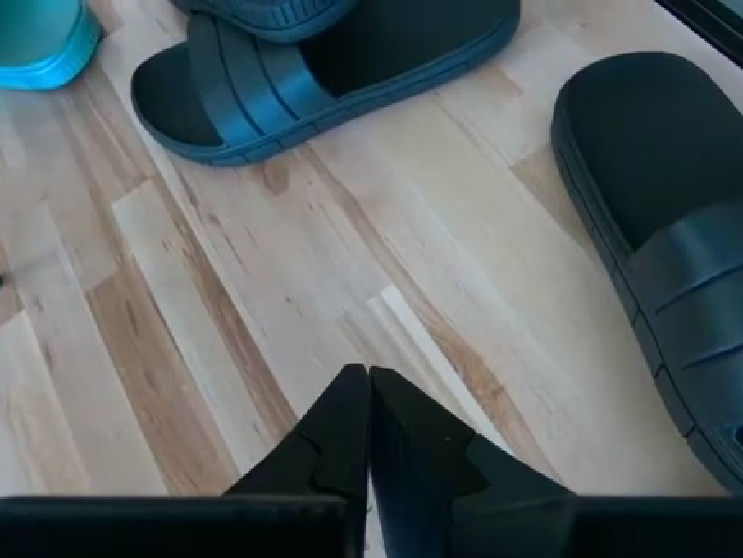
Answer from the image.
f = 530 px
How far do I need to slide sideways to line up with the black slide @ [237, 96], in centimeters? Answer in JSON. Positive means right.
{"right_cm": -6.4}
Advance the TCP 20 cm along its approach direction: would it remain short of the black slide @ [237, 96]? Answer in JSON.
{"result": true}
